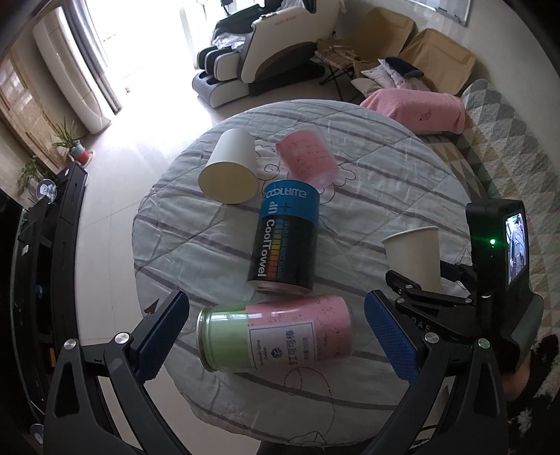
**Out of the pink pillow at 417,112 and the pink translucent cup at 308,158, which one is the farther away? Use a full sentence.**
Of the pair the pink pillow at 417,112 and the pink translucent cup at 308,158, the one farther out is the pink pillow.

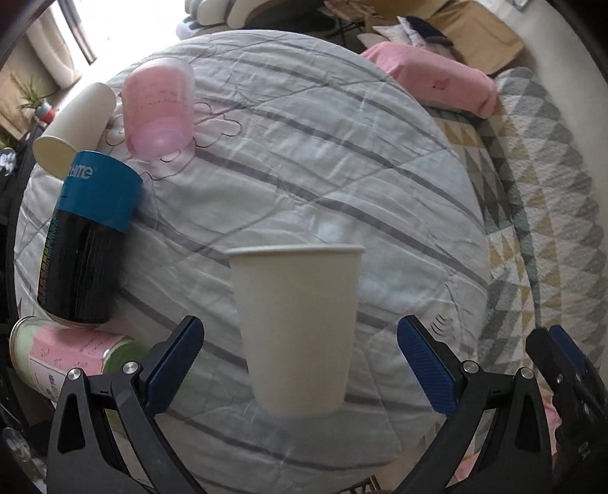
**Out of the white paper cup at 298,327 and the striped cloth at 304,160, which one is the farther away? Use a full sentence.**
Of the pair the white paper cup at 298,327 and the striped cloth at 304,160, the one farther out is the striped cloth.

